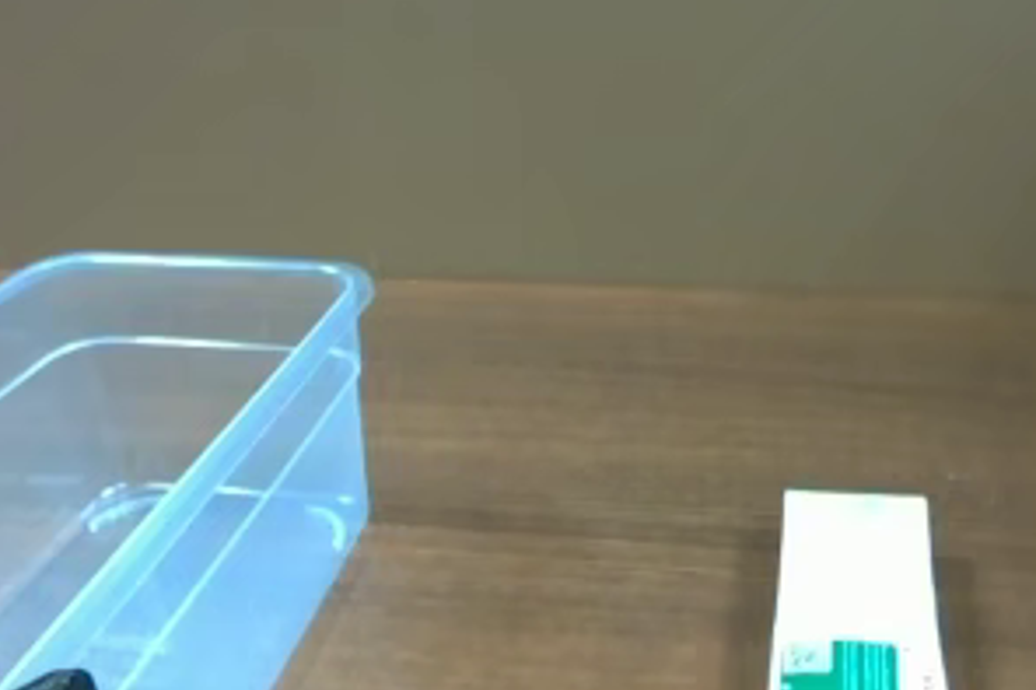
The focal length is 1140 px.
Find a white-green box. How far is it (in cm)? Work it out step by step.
Pixel: (855, 667)
Endpoints: (771, 647), (939, 647)
Span in pixels = 939 - 771 = 168 px
Actual span ~ 5.0 cm
Distance from the camera = focal length * actual span / span in pixels = 1140 * 5.0 / 168 = 33.9 cm
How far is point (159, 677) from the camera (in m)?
0.28
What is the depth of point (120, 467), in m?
0.45
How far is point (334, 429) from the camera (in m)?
0.39
